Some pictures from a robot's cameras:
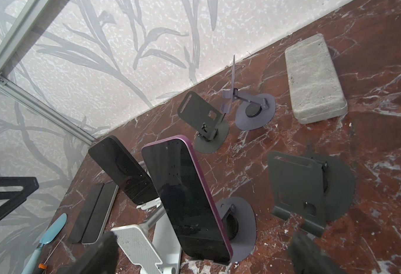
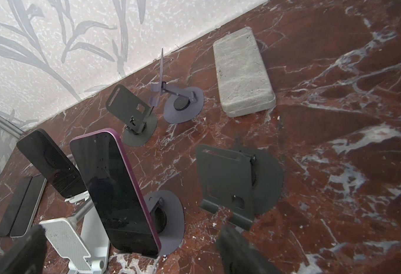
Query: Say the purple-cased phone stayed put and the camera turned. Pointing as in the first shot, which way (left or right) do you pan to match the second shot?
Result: right
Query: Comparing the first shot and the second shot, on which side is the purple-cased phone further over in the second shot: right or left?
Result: left
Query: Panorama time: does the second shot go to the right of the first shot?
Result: yes
